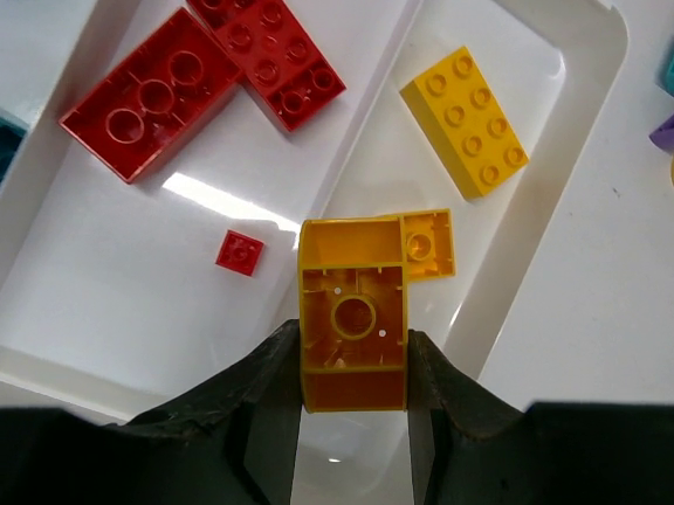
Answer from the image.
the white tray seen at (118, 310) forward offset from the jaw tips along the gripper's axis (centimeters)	3.2
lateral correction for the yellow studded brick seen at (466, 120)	right
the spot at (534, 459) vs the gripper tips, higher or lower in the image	lower
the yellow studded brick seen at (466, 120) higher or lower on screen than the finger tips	higher
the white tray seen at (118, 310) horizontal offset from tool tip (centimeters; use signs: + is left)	10.3
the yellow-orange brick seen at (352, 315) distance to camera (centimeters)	13.9
